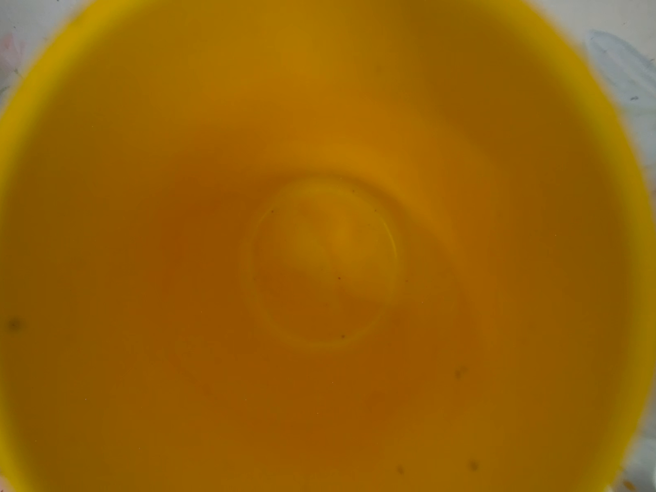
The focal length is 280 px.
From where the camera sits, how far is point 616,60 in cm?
17.9

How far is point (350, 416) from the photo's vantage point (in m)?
0.082

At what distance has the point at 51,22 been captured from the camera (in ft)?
0.708

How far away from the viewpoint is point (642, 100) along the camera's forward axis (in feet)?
0.573

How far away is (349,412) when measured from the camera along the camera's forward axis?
83 mm

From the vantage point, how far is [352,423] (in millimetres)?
79

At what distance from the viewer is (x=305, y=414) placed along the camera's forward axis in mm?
83

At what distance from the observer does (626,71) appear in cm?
17.8
